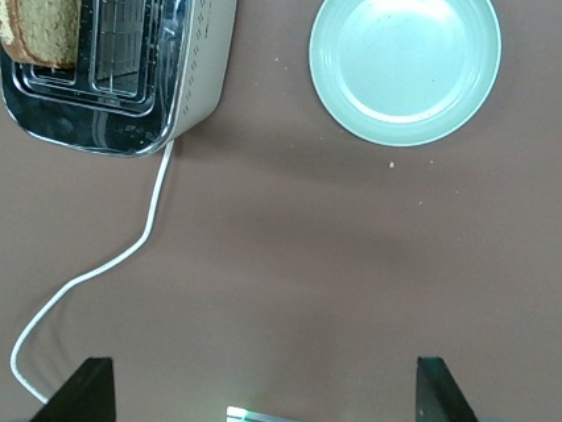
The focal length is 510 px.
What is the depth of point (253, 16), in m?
0.56
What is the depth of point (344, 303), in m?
0.65
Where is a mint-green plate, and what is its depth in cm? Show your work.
Pixel: (405, 40)
Endpoints: (309, 50), (500, 50)
Apparent size = 500 - 309 = 191 px
Actual size: about 19.9 cm
Distance = focal length * actual size / apparent size = 510 * 19.9 / 191 = 53.1 cm
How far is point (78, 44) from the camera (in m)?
0.40
